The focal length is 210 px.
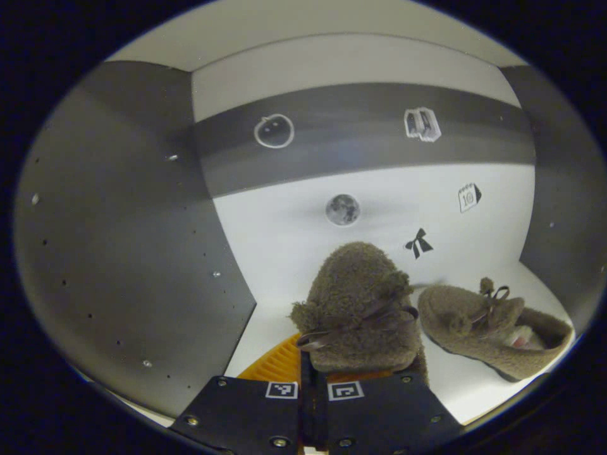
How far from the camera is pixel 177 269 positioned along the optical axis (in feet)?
0.568

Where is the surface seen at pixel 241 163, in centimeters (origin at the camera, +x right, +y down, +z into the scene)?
(-7.4, -8.5, 22.0)

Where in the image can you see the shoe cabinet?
(124,253)

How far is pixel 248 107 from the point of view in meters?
0.190

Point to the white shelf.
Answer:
(277, 316)

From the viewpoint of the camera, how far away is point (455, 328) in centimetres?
13.6

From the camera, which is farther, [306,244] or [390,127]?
[306,244]

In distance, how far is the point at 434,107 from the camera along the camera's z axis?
0.163 meters

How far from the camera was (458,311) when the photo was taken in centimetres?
14.5

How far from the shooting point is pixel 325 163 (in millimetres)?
212

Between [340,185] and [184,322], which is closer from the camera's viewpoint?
[184,322]

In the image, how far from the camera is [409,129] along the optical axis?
0.598ft

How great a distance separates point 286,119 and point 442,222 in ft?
0.799

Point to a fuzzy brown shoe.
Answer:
(358, 309)

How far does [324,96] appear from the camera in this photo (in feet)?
0.583

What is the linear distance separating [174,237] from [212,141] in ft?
0.450

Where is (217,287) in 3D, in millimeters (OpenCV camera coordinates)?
(-111, 87, 230)

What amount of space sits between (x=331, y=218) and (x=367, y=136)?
0.118 m

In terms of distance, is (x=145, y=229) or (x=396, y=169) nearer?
(x=145, y=229)

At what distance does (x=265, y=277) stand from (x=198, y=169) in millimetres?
195
